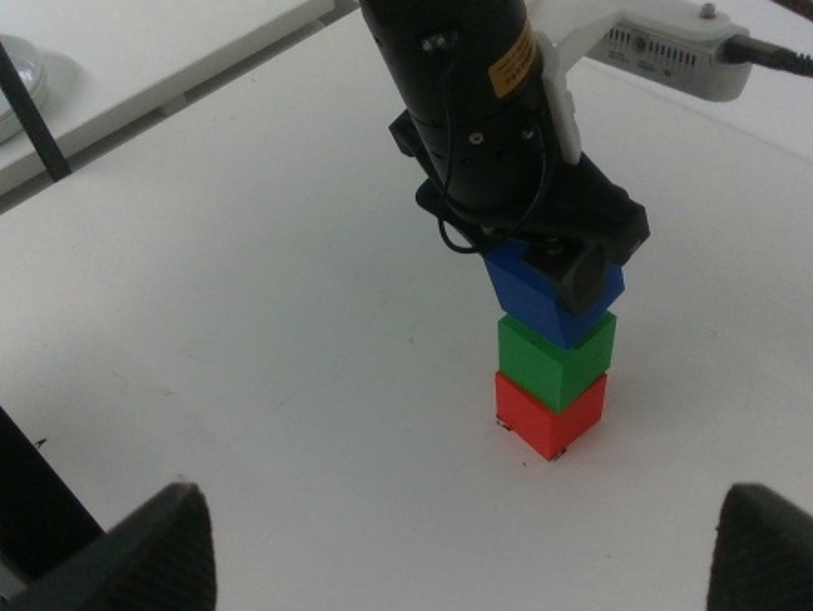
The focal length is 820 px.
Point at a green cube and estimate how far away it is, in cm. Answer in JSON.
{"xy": [553, 372], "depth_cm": 46.1}
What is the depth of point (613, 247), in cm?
34.1
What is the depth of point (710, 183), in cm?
67.2
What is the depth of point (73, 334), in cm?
63.5
